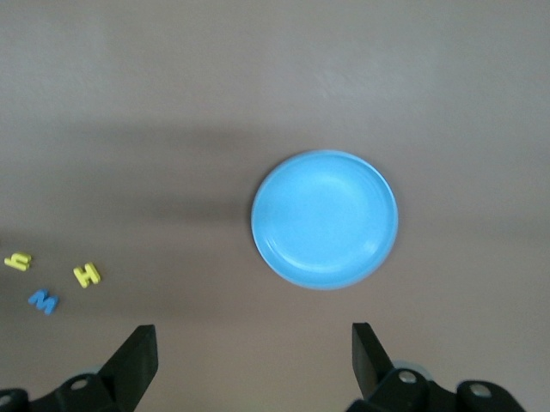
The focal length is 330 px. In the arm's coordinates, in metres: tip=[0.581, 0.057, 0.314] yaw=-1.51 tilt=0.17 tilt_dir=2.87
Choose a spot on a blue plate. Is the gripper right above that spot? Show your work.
Blue plate: at (325, 208)
Spot straight below the gripper: (278, 190)
Offset right in the image ≈ 0.065 m
Offset up in the image ≈ -0.026 m
Image right, in the arm's axes = (cos(yaw), sin(yaw)) = (cos(-1.51), sin(-1.51)) = (0.061, -0.998)
Image up, in the arm's axes = (-sin(yaw), cos(yaw)) = (0.998, 0.061)
Move = offset right × image right + offset up × image up = 0.065 × (0.061, -0.998) + (-0.026) × (0.998, 0.061) = (-0.022, -0.066) m
New position = tip + move = (0.581, 0.057) + (-0.022, -0.066) = (0.559, -0.009) m
Distance to move = √((-0.022)² + (-0.066)²) = 0.070 m
Lined up (within 0.02 m)? 0.070 ≥ 0.02, so no
